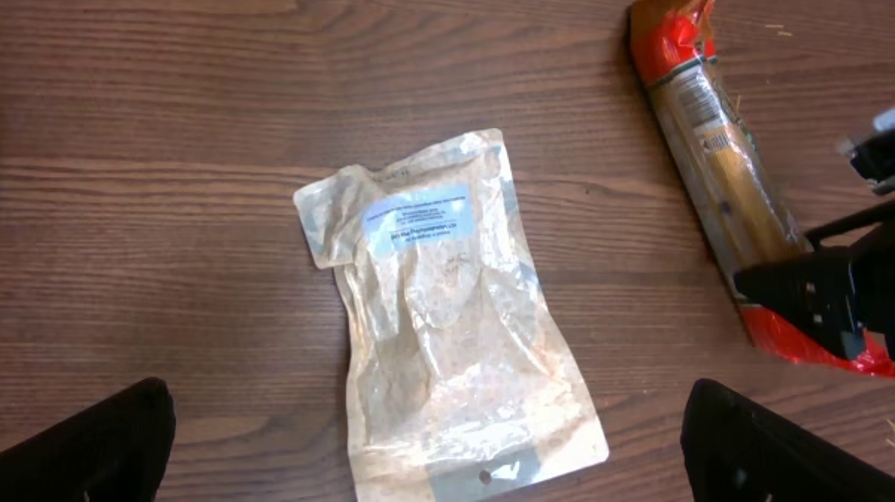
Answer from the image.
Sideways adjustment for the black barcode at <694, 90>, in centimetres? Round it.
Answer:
right: 19 centimetres
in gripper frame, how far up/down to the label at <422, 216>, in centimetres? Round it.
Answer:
down: 5 centimetres
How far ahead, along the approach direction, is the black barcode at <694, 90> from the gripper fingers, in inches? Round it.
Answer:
about 11 inches
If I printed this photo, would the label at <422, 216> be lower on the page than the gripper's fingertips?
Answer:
no
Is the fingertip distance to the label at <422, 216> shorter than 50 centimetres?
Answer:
yes
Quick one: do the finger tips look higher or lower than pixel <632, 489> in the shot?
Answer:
higher
